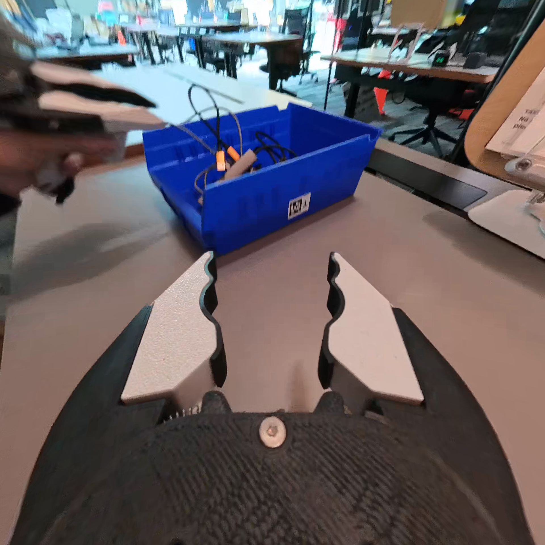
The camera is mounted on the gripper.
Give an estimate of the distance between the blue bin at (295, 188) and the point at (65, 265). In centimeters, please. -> 31.1 centimeters.
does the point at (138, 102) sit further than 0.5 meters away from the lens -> No.
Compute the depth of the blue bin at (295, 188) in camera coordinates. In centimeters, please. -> 29.6 centimeters.
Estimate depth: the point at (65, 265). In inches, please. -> 11.6 inches.
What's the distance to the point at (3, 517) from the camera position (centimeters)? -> 14.6 centimeters.
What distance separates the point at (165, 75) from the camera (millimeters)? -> 1107 millimeters.
